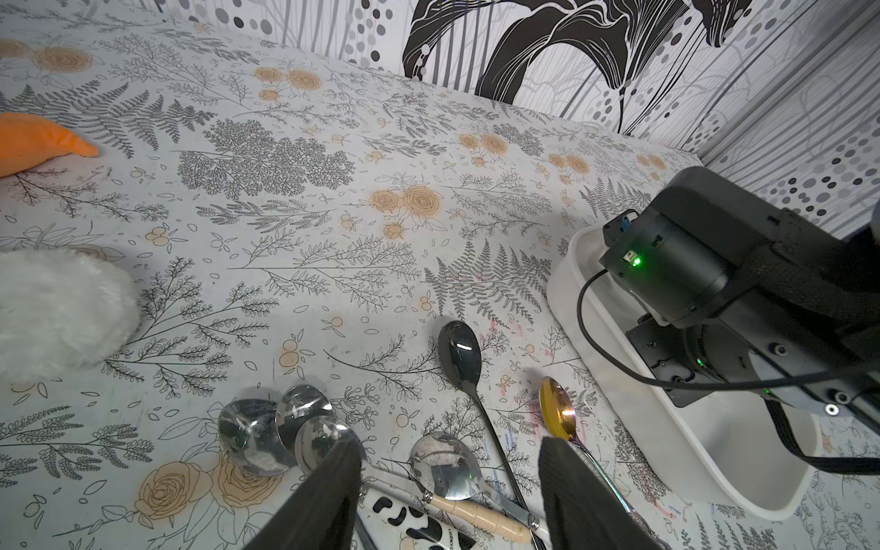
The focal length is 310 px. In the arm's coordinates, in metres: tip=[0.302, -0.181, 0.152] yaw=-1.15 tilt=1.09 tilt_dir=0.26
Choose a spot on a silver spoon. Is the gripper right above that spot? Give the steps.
Silver spoon: at (245, 420)
Going straight down, the gripper lands at: (381, 479)
Error right in the picture ≈ -0.087 m
Error up in the picture ≈ 0.026 m
Picture right, in the arm's axes = (cos(yaw), sin(yaw)) = (cos(-1.15), sin(-1.15)) = (0.408, -0.913)
Picture up, in the arm's axes = (-sin(yaw), cos(yaw)) = (0.913, 0.408)
Move = error right × picture right + error up × picture up = -0.087 × (0.408, -0.913) + 0.026 × (0.913, 0.408) = (-0.012, 0.090) m
Target = tip + move = (0.302, -0.181) + (-0.012, 0.090) = (0.290, -0.091) m
Distance to move = √((-0.012)² + 0.090²) = 0.091 m
Lined up (within 0.02 m)? 0.091 ≥ 0.02, so no
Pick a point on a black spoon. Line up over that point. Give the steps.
Black spoon: at (456, 342)
Going straight down, the gripper lands at: (381, 479)
Error right in the picture ≈ 0.046 m
Error up in the picture ≈ 0.087 m
Picture right, in the arm's axes = (cos(yaw), sin(yaw)) = (cos(-1.15), sin(-1.15)) = (0.408, -0.913)
Picture up, in the arm's axes = (-sin(yaw), cos(yaw)) = (0.913, 0.408)
Move = error right × picture right + error up × picture up = 0.046 × (0.408, -0.913) + 0.087 × (0.913, 0.408) = (0.098, -0.007) m
Target = tip + move = (0.302, -0.181) + (0.098, -0.007) = (0.400, -0.188) m
Distance to move = √(0.098² + (-0.007)²) = 0.098 m
Lined up already (within 0.02 m)? 0.098 ≥ 0.02, so no
